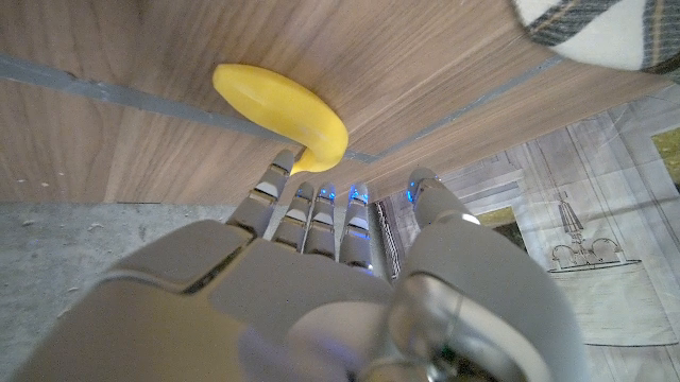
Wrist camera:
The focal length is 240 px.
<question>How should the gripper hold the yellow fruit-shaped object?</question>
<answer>gently, around its middle</answer>
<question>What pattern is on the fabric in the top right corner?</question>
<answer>dark stripes on white</answer>
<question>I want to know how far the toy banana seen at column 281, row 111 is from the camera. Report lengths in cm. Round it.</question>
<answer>16 centimetres</answer>
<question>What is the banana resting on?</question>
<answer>The banana is on a wood-grain surface.</answer>
